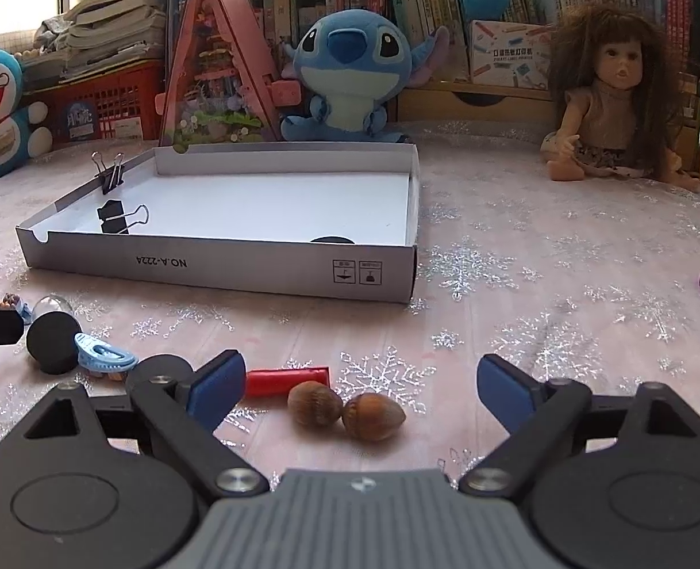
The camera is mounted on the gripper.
1. Please compute the straight-line distance between the spot at pixel x=616, y=340 and the spot at pixel x=137, y=39. (in millimeters)
About 725 millimetres.
2. From this vantage point, how far off is the spot at pixel x=137, y=39 (millimeters)?
About 540 millimetres.
3. What distance separates the spot at pixel x=638, y=427 from the camera (millimeters)?
About 64 millimetres.
4. Range to the spot at pixel x=273, y=434 (millimeters)?
About 163 millimetres.
5. Let me check the distance from the spot at pixel x=265, y=353 to the spot at pixel x=638, y=427. (in millimeters)
About 171 millimetres.
